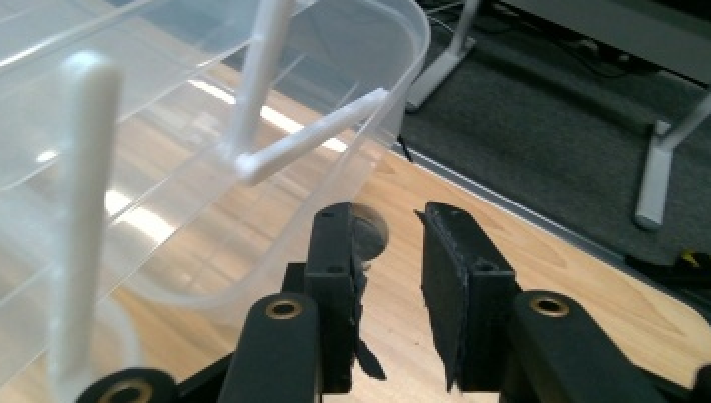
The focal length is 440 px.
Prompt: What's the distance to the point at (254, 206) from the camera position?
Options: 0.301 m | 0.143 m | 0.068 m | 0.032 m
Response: 0.301 m

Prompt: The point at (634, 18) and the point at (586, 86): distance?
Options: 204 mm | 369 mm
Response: 369 mm

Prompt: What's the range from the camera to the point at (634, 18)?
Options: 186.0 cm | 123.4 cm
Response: 123.4 cm

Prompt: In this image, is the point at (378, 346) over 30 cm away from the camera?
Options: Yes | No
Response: No

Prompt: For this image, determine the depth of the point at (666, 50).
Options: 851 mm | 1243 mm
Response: 1243 mm

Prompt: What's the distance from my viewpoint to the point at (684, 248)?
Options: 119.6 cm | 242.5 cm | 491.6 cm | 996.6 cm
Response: 119.6 cm

